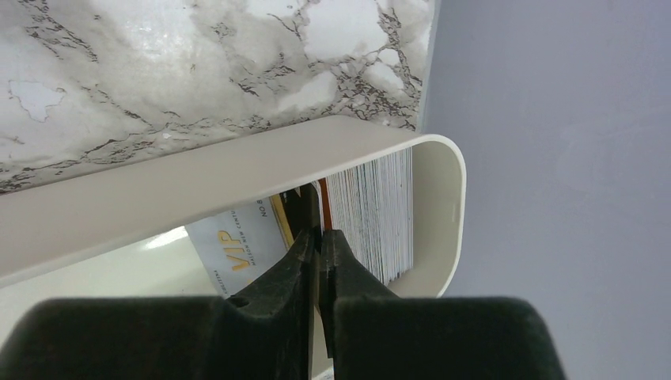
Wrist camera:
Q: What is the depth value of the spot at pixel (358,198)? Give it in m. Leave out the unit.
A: 0.177
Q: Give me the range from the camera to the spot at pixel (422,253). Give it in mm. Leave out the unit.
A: 207
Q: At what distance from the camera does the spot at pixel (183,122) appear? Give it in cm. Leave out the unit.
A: 16.6
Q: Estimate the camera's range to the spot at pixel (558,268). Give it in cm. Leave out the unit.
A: 23.9
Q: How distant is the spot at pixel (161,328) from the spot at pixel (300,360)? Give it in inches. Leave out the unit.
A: 1.8
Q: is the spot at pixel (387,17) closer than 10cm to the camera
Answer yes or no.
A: no
